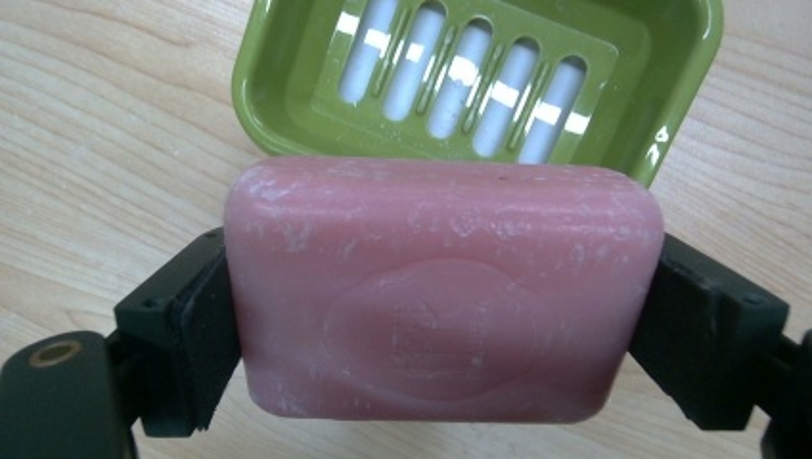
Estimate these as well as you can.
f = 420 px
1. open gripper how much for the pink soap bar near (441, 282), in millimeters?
48
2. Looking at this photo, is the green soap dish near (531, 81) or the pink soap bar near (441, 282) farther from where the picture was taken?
green soap dish
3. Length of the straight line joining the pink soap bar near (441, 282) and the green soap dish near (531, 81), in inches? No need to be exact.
4
